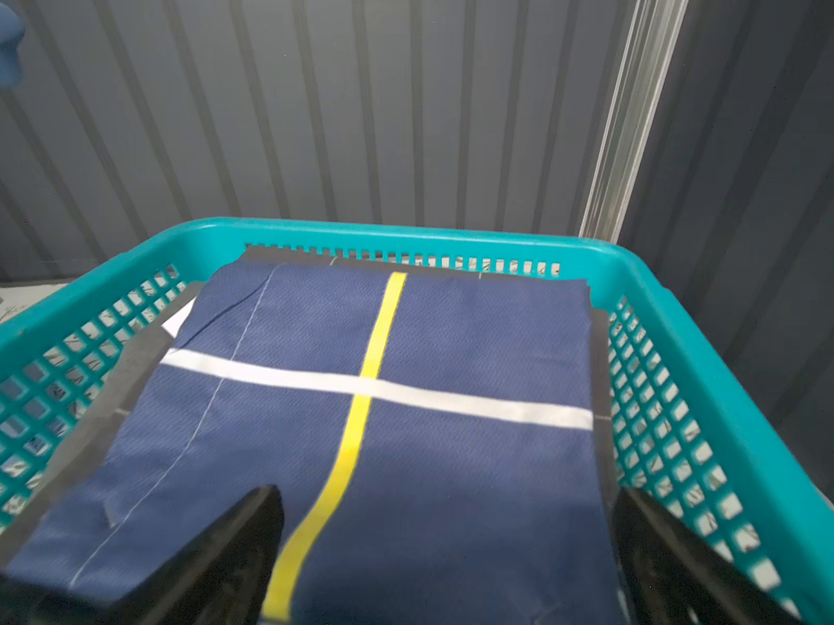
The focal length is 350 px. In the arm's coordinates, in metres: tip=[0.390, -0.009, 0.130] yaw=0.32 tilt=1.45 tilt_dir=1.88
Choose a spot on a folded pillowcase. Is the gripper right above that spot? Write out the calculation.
Folded pillowcase: pixel (426, 352)
Spot straight below the gripper: (454, 586)
Offset right in the picture ~ -0.016 m
Offset up in the picture ~ 0.089 m
Picture right, in the arm's axes = (cos(yaw), sin(yaw)) = (cos(0.32), sin(0.32)) = (0.949, 0.315)
Picture up, in the arm's axes = (-sin(yaw), cos(yaw)) = (-0.315, 0.949)
Move = offset right * picture right + offset up * picture up = -0.016 * (0.949, 0.315) + 0.089 * (-0.315, 0.949) = (-0.043, 0.079) m
Goal = tip + move = (0.390, -0.009) + (-0.043, 0.079) = (0.347, 0.070) m
Length of the move = sqrt((-0.043)**2 + 0.079**2) = 0.090 m
Lined up (within 0.02 m)? 0.090 >= 0.02, so no
